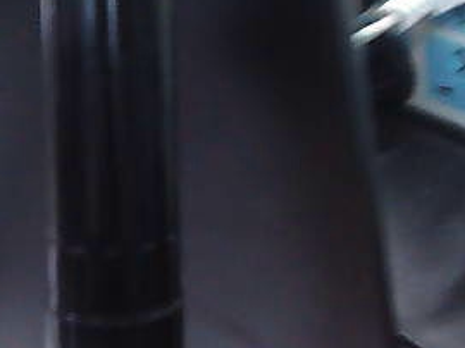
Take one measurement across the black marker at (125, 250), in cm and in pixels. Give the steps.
Physical size ~ 1.4 cm
Edge pixels: (49, 252), (178, 249)
Size in the image = sqrt((178 - 49)**2 + (252 - 249)**2) = 129 px
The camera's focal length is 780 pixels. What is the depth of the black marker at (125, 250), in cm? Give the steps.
Depth = focal length * physical size / size in the image = 780 * 1.4 / 129 = 8.5 cm
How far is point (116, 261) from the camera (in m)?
0.08
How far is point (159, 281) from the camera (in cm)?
8.5
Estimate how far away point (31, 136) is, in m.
0.16
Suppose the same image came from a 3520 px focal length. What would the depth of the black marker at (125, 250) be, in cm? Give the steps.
Depth = focal length * physical size / size in the image = 3520 * 1.4 / 129 = 38.2 cm
